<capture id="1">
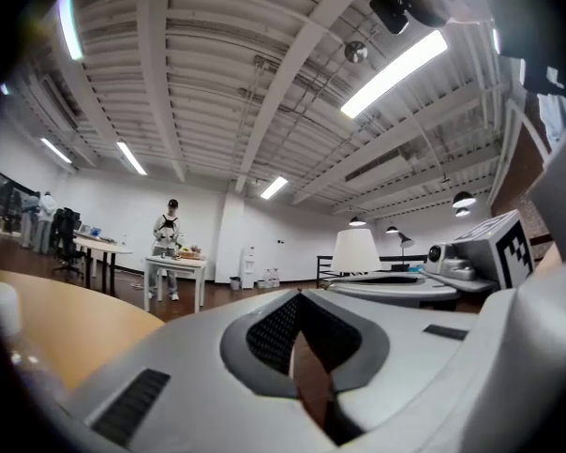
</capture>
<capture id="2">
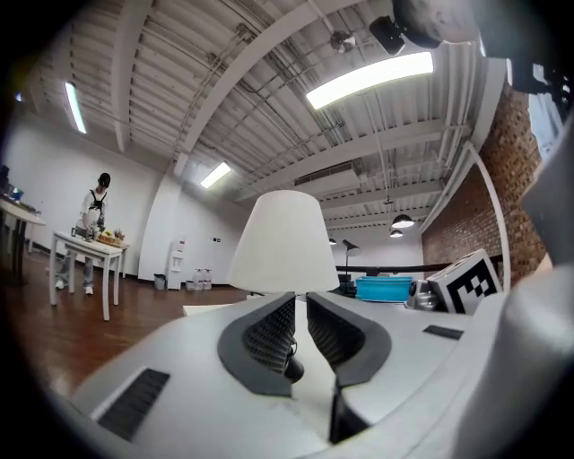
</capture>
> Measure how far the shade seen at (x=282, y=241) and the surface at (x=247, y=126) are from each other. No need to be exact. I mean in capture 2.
~232 centimeters
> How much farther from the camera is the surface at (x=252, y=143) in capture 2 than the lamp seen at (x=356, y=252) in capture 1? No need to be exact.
163 centimeters
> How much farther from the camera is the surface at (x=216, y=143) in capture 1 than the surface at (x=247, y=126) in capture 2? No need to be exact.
55 centimeters
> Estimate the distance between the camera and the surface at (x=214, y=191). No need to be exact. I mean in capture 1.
~352 centimeters
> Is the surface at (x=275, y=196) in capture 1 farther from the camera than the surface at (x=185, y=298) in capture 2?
Yes
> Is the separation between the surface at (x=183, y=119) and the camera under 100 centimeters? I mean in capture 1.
No
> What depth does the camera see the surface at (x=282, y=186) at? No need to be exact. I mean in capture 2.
~345 centimeters
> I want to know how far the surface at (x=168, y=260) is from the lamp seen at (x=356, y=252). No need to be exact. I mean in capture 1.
~206 centimeters
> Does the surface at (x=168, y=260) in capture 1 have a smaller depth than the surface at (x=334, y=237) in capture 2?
Yes
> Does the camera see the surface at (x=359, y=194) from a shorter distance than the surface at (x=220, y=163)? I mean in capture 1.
No
